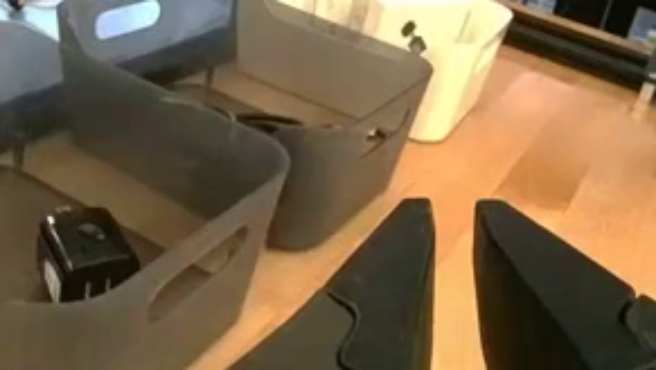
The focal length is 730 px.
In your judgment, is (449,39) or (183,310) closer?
(183,310)

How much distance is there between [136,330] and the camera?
0.25 m

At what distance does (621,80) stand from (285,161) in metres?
0.51

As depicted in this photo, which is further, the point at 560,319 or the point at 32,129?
the point at 32,129

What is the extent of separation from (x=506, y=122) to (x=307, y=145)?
0.28 metres

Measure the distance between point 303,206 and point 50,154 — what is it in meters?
0.14

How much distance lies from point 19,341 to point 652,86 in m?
0.63

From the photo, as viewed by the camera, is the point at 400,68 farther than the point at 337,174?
Yes

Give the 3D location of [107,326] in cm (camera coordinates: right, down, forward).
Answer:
(-6.7, 4.2, 23.3)

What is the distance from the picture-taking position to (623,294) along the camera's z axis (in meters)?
0.07

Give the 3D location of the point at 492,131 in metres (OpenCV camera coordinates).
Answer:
(0.131, -0.042, 0.571)

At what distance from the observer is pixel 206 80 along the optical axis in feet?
1.76

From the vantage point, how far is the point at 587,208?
0.50m

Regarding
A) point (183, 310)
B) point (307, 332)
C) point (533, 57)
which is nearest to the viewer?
point (307, 332)

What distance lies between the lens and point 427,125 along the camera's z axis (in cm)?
51.1

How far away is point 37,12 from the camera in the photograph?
260.0 cm

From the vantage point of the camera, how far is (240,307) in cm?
33.6

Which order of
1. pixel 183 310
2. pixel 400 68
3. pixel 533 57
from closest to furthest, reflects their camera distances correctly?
pixel 183 310
pixel 400 68
pixel 533 57

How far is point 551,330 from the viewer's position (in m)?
0.07

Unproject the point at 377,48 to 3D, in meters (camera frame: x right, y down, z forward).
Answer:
(0.032, -0.088, 0.465)

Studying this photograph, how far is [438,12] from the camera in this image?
21.69 inches

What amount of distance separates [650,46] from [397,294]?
0.81 meters

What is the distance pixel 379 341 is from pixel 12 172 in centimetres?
38.0
